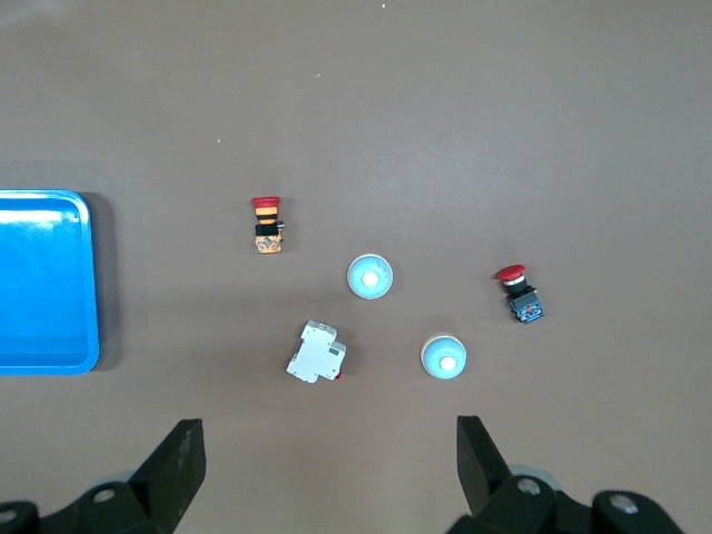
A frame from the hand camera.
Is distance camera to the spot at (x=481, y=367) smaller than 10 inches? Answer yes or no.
No
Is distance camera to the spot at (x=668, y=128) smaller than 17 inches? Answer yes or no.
No
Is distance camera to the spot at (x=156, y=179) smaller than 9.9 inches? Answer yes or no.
No
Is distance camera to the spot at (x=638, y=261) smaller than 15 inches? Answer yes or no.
No
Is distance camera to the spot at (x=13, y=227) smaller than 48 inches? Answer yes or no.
Yes
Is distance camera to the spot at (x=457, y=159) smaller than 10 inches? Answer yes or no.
No
